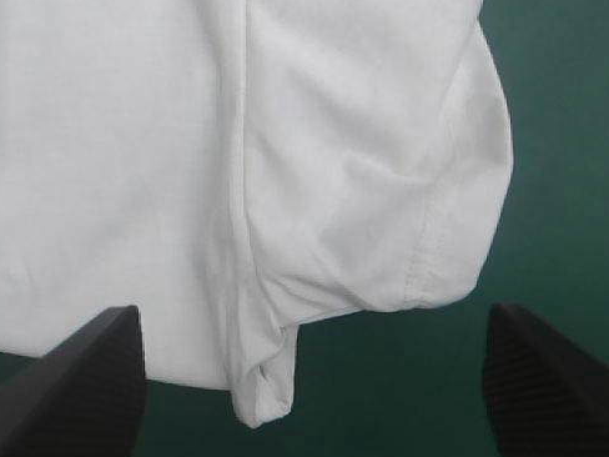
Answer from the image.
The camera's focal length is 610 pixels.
**Question:** Which is at a greater distance from the camera, point [174, 432] or point [68, 33]?
**Answer:** point [174, 432]

**Question:** Can you tell how far point [570, 352] is from the camera (metres)? Leave out the unit.
**Answer:** 0.099

**Question:** What's the depth to point [146, 438] (metres)? Leave out the unit.
**Answer:** 0.259

**Question:** For this image, determine the depth of point [569, 165]. Report lengths in metres. Leave out the unit.
**Answer:** 0.223

